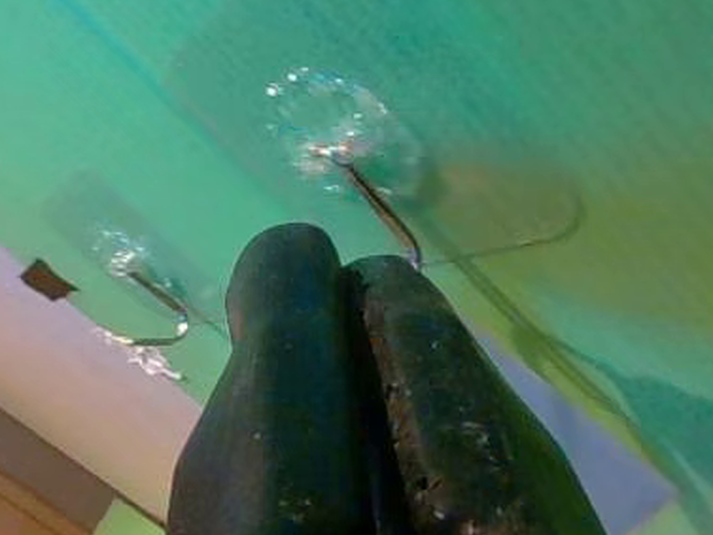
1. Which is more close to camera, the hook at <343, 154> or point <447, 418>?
point <447, 418>
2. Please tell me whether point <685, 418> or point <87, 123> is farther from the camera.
point <87, 123>
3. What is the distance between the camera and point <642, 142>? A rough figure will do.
roughly 0.08 m
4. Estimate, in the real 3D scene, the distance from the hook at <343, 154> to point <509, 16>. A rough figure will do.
roughly 0.04 m
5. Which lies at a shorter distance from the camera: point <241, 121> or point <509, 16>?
point <509, 16>
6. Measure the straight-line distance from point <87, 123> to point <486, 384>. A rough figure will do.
roughly 0.11 m
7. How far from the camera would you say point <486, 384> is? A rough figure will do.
roughly 0.07 m
